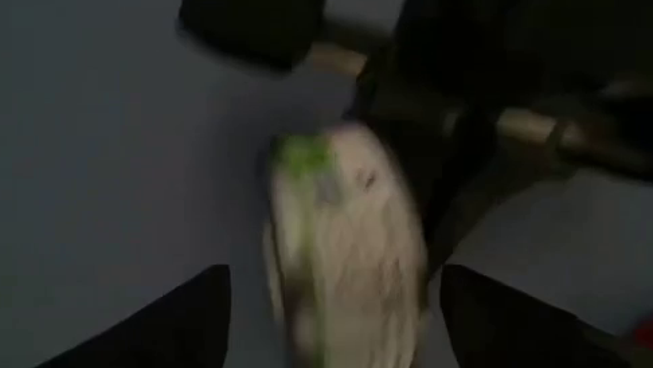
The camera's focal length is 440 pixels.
point <364, 54> vs point <58, 235> closest: point <364, 54>
point <519, 301> vs point <277, 35> closest: point <519, 301>
point <384, 241> vs point <599, 306> closest: point <384, 241>
